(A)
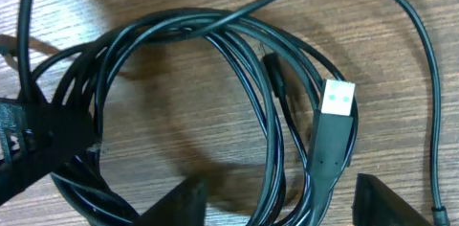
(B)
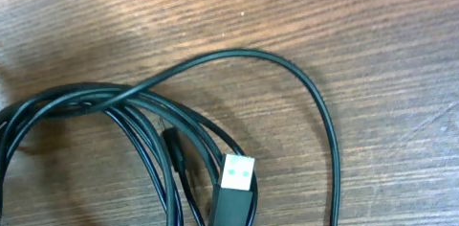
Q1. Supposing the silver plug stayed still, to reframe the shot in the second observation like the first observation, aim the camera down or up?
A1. Down

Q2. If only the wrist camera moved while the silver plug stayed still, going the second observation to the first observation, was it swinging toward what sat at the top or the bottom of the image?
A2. The bottom

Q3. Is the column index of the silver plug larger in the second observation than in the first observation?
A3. No

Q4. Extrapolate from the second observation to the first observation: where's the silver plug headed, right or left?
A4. Right

